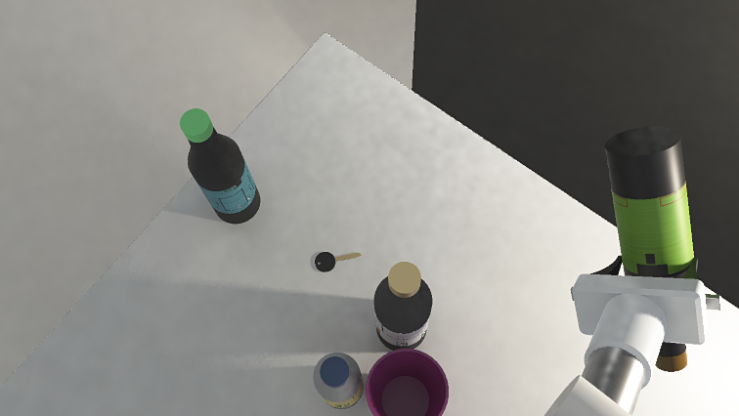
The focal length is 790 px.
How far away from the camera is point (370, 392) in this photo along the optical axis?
2.739 ft

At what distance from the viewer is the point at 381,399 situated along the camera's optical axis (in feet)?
2.97

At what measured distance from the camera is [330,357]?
80.3cm

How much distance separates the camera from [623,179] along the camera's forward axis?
0.66m

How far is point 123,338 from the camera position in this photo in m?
0.94

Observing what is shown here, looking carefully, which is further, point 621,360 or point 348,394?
point 348,394

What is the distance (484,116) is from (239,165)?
2.501 feet

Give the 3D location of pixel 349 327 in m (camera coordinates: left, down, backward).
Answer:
(0.024, 0.143, -0.940)

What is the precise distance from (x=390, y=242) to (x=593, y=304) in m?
0.36

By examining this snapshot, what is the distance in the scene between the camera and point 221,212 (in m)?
0.95

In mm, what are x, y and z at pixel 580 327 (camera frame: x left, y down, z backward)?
(-180, 102, -678)

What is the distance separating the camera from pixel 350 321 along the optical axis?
942 mm

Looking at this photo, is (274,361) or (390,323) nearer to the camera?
(390,323)

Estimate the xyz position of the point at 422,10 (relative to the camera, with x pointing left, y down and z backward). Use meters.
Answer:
(-0.091, -0.340, -1.350)

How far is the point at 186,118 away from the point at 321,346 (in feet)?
1.05

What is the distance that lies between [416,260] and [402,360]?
148 mm

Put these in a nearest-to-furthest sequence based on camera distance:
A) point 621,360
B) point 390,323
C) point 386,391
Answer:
point 621,360 → point 390,323 → point 386,391

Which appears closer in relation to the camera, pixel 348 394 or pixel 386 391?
pixel 348 394

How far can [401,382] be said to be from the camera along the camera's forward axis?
2.994 ft

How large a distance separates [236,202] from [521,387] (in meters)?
0.39

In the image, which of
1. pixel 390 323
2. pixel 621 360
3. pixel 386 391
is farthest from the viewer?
pixel 386 391

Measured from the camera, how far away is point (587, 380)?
562mm

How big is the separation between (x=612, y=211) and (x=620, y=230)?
32.56 inches
